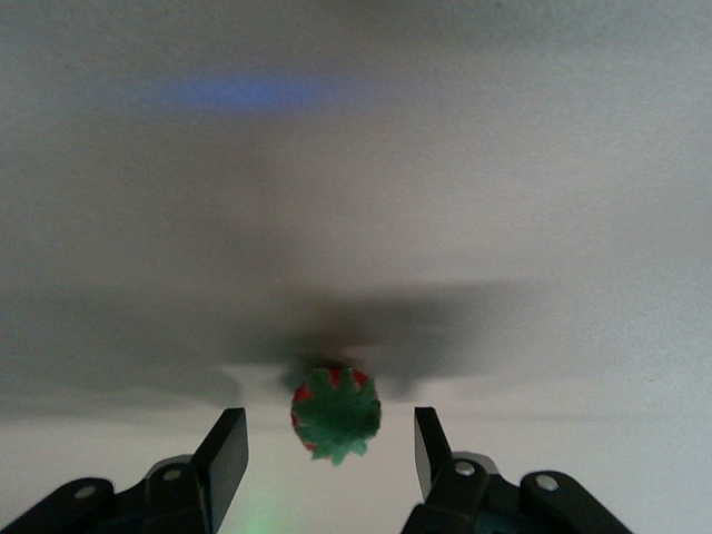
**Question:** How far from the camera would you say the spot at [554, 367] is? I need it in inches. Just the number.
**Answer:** 6.2

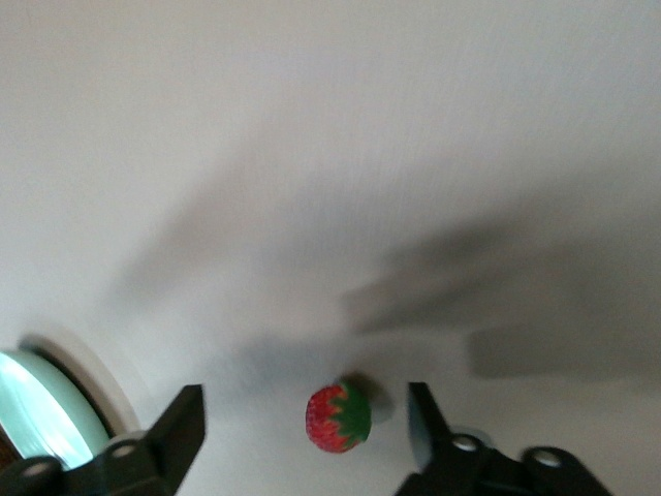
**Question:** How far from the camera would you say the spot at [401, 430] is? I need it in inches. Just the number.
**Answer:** 7.6

